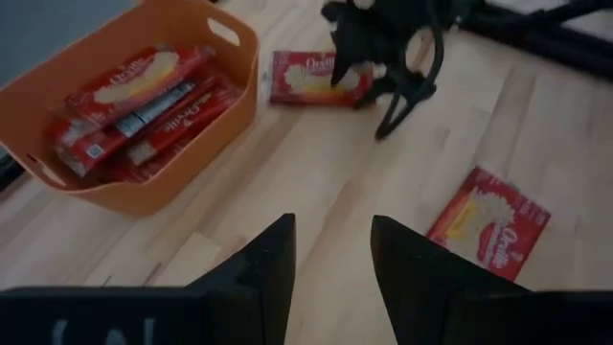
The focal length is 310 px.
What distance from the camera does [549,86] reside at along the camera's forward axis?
50.8 centimetres

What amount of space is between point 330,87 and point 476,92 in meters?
0.238

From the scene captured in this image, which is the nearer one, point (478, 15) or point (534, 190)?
point (534, 190)

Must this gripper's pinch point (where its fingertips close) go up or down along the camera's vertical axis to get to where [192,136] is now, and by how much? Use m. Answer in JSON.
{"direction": "up", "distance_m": 0.067}

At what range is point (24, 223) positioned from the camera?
0.372 meters

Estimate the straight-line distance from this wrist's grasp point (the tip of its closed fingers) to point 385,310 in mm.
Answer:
280

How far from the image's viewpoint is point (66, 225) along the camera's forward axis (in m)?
0.373

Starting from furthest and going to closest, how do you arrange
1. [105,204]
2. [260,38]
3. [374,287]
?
[260,38] → [374,287] → [105,204]

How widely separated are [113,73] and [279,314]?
1.370 ft

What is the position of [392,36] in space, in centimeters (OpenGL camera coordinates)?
(9.4, 15.5, -34.7)

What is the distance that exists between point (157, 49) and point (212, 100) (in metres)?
0.107

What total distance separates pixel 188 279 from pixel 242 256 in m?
0.320

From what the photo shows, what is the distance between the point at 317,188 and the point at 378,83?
0.519ft

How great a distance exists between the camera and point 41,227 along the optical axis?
0.371 metres

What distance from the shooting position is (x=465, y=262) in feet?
0.228

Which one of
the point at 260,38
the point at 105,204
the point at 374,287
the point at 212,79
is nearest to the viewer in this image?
the point at 105,204

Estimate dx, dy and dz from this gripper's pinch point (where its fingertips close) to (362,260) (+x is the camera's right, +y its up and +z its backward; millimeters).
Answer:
(54, -82, -259)

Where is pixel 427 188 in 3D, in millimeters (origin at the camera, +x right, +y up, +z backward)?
(160, -18, -416)

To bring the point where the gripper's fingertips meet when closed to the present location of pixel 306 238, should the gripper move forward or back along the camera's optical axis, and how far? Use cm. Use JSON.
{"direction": "forward", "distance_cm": 26.9}

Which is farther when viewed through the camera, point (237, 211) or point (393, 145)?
point (393, 145)

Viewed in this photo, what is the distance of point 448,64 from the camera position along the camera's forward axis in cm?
52.2

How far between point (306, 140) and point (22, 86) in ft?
1.075

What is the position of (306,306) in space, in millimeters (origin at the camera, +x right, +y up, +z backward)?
(-2, -145, -344)

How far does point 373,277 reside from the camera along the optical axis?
0.361m

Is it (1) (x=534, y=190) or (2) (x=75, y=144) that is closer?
(2) (x=75, y=144)

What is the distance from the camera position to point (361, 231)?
15.15 inches

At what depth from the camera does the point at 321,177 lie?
0.416 metres
